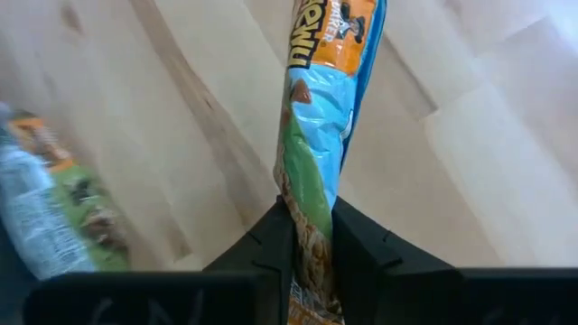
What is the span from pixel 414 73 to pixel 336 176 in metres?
0.095

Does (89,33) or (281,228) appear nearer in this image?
(281,228)

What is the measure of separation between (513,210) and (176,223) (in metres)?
0.167

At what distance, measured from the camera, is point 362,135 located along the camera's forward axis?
15.0 centimetres

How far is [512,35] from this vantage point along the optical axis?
0.149 meters

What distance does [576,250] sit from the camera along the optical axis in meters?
0.136

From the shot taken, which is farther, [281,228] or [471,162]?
[471,162]

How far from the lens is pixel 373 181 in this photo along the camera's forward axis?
0.147 metres

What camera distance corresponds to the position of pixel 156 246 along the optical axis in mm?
153

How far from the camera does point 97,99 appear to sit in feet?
0.539

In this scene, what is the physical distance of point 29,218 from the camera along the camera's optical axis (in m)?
0.133

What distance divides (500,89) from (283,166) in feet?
0.422

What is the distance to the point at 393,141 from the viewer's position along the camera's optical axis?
149 mm

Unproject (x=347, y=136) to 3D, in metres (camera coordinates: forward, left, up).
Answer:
(0.093, -0.019, 0.008)

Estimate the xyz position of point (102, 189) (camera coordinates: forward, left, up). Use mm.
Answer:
(157, 99, -15)

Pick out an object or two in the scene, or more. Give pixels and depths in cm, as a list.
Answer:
- wrapper (311,203): 8.5 cm
- granola bar (326,99): 8.7 cm

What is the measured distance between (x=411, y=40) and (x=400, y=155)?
2.42 inches

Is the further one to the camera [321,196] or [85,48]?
[85,48]
